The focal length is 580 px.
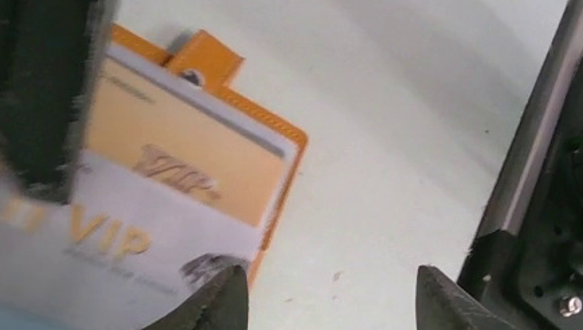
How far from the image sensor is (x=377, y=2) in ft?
1.027

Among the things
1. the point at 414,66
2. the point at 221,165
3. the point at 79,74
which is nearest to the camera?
the point at 79,74

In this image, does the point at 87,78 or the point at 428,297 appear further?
the point at 87,78

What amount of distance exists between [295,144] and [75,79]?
101 millimetres

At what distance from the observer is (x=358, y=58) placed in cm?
29.4

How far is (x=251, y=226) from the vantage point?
0.223m

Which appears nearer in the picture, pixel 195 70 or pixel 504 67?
pixel 195 70

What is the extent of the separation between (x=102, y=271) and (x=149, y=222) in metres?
0.024

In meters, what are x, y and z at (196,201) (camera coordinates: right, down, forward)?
(-0.035, 0.014, 0.217)

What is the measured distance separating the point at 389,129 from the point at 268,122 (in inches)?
2.68

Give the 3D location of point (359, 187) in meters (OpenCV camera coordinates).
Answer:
(0.032, 0.011, 0.267)

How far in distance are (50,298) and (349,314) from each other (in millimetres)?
118

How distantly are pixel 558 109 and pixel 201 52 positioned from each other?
0.228 metres

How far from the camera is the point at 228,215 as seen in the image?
220 mm

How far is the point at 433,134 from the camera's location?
298 millimetres

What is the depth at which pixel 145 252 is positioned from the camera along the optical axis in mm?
203

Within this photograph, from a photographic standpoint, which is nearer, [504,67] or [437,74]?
[437,74]

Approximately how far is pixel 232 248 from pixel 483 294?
0.133 metres

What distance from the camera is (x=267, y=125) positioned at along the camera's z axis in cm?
25.1

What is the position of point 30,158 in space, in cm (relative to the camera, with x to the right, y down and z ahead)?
(-7.7, -0.1, 17.8)

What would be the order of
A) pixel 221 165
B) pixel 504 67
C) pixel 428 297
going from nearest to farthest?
pixel 428 297 → pixel 221 165 → pixel 504 67

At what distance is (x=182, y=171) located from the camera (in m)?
0.219

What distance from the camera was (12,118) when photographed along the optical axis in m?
0.172
